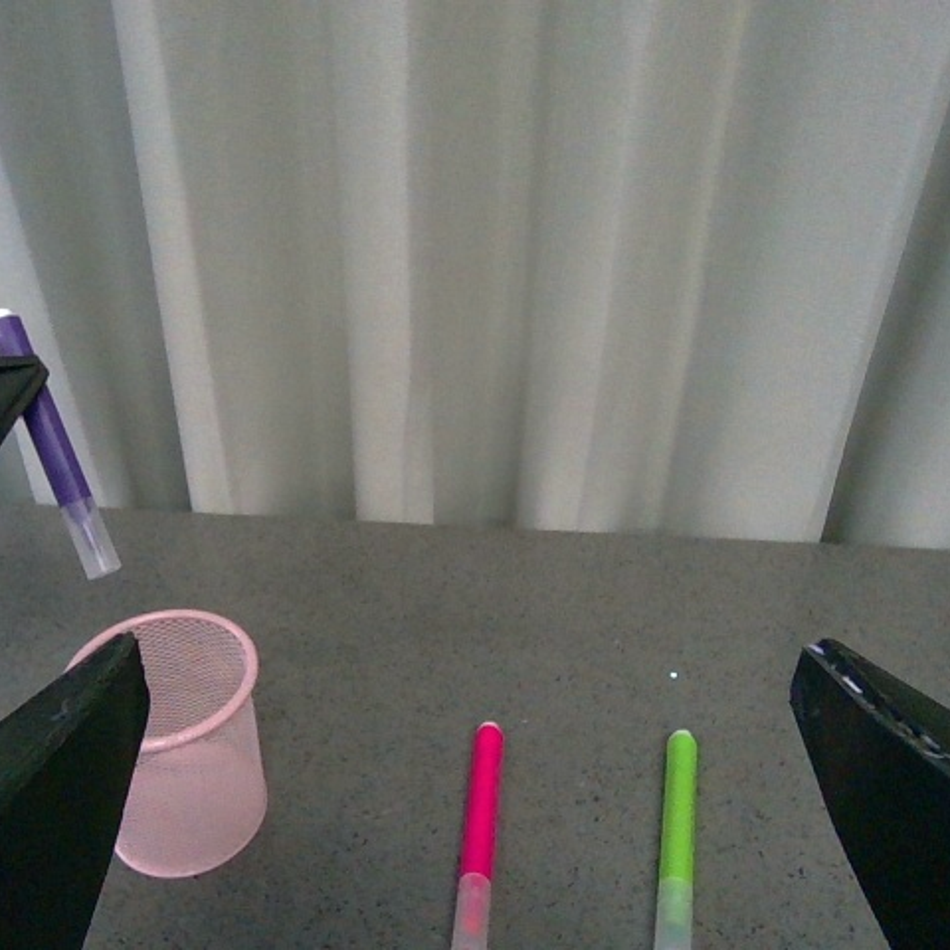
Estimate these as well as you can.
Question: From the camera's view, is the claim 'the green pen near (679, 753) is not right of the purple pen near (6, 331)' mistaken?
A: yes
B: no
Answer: A

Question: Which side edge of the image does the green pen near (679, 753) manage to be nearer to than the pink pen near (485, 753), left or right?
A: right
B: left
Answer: A

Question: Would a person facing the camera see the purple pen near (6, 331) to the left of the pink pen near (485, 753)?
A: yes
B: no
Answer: B

